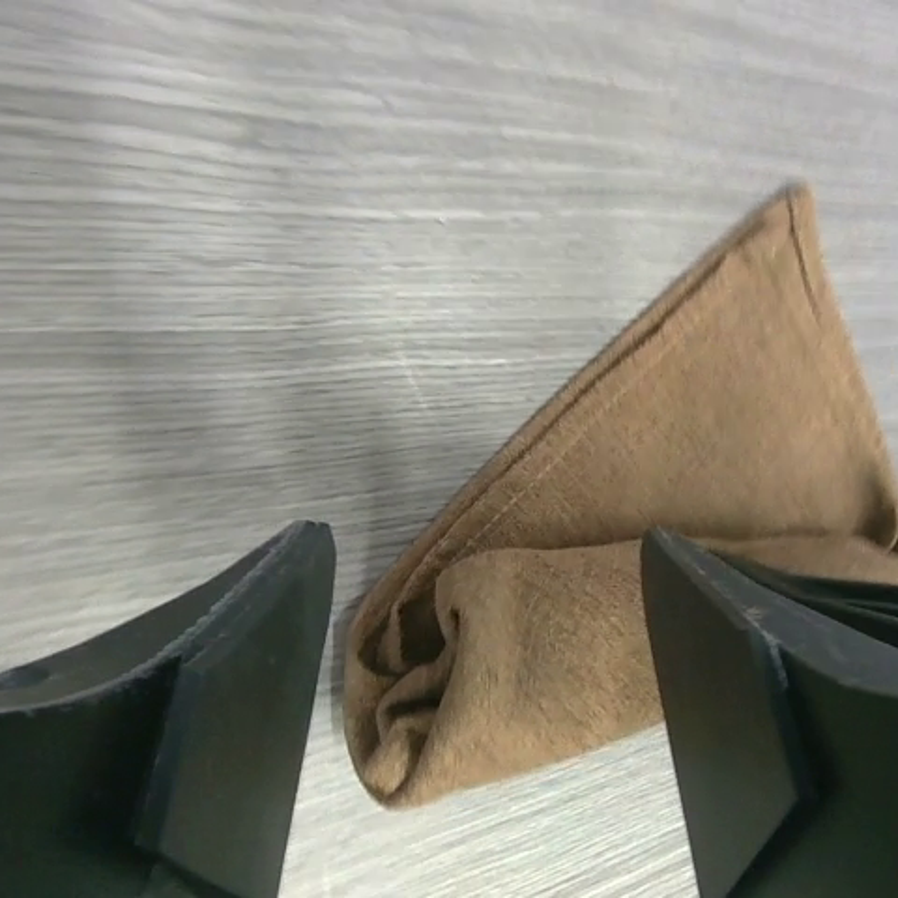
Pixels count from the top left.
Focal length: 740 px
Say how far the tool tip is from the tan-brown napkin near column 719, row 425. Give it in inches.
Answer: 4.9in
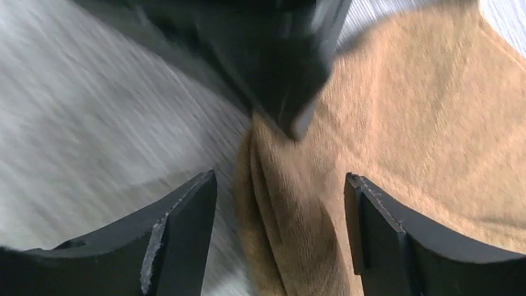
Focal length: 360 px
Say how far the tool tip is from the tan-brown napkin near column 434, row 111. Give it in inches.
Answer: 5.2in
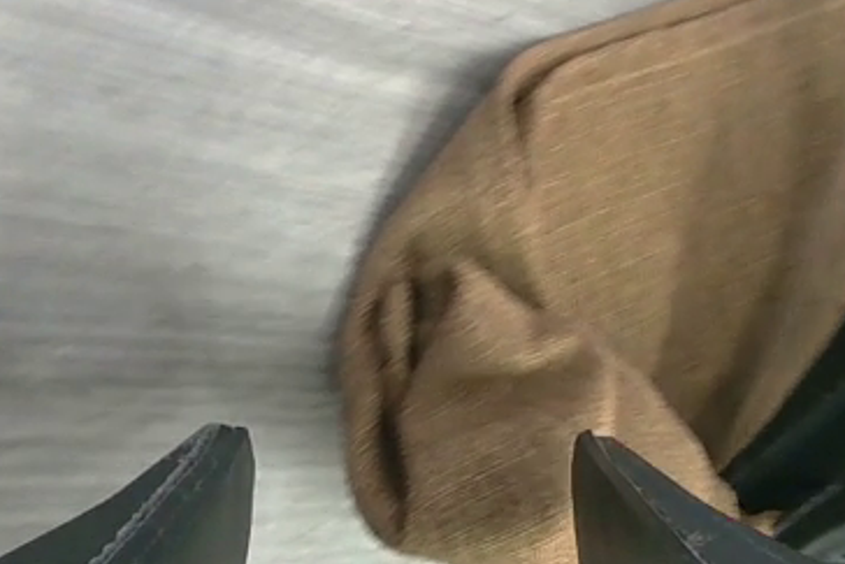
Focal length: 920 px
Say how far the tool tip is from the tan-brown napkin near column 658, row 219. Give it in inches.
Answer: 4.0in
